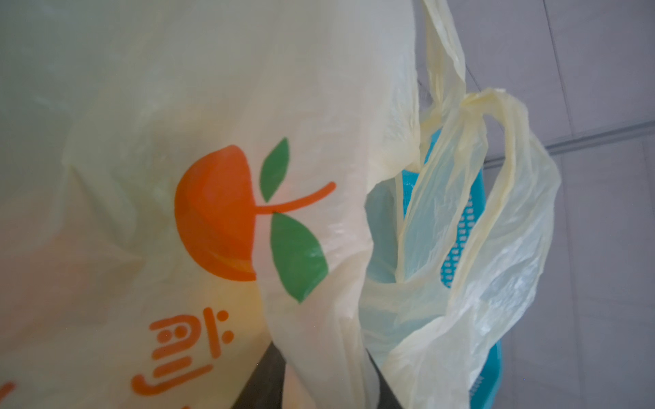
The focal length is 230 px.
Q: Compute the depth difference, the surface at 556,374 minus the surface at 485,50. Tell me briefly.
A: Roughly 14.6 cm.
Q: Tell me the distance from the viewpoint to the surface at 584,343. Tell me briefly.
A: Estimated at 57.3 cm.
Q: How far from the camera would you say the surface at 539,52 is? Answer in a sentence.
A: I'd say 43.9 cm.
